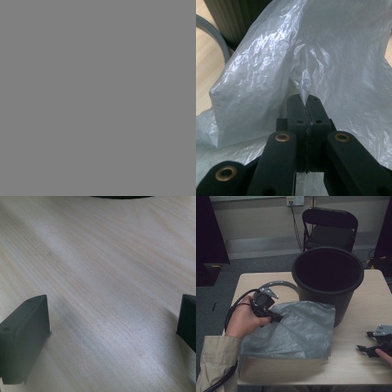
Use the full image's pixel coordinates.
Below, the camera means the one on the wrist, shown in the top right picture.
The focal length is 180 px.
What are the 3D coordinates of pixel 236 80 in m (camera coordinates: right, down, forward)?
(-0.036, -0.011, 0.110)

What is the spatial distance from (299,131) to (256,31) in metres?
0.07

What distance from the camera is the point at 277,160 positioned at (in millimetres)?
60

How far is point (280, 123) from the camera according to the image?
0.09 m

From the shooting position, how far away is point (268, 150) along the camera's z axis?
2.54 inches

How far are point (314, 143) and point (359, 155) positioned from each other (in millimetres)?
24

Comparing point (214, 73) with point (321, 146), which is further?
point (214, 73)

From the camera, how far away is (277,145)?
0.07 meters

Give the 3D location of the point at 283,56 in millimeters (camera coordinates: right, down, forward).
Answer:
(-7, -27, 114)

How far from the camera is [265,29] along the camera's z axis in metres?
0.12

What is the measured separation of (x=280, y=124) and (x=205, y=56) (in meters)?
0.28

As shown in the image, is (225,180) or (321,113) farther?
(321,113)

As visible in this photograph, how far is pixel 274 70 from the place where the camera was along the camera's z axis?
0.11m

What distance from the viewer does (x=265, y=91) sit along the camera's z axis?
0.12 m

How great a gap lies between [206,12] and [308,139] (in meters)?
0.36

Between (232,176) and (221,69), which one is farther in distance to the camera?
(221,69)

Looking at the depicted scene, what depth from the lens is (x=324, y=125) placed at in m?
0.08
